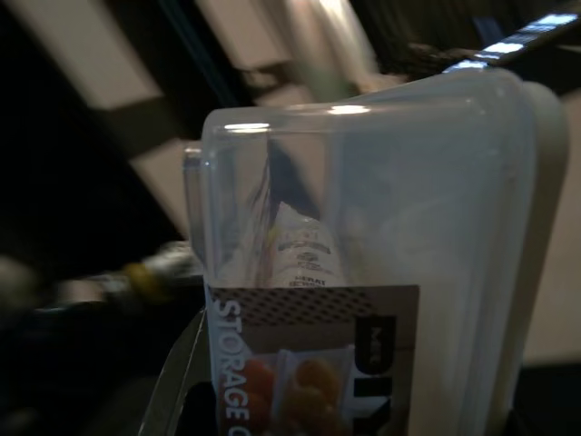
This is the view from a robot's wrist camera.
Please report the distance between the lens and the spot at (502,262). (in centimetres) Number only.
8
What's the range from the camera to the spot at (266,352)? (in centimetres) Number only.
8
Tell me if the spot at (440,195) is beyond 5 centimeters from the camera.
Yes
